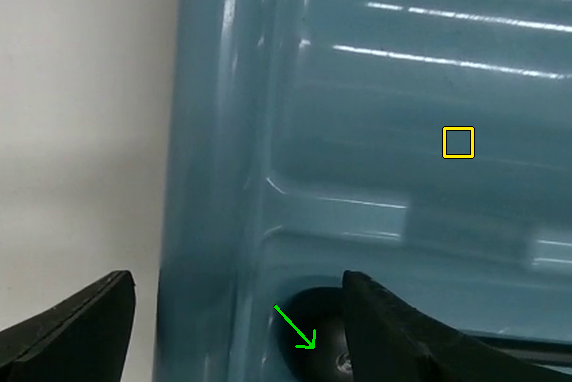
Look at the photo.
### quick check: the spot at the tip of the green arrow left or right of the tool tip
right

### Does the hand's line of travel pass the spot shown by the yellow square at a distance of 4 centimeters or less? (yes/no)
no

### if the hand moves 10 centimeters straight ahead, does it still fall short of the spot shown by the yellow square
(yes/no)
no

